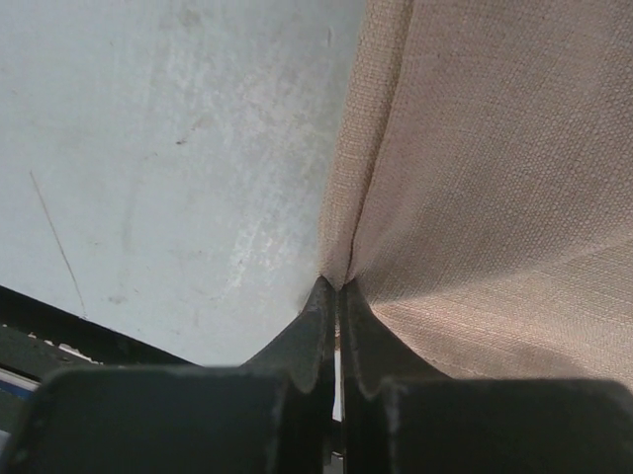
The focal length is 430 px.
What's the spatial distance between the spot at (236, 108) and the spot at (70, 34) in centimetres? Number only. 4.9
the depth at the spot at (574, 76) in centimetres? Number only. 9.7
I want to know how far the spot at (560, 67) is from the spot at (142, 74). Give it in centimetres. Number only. 11.0
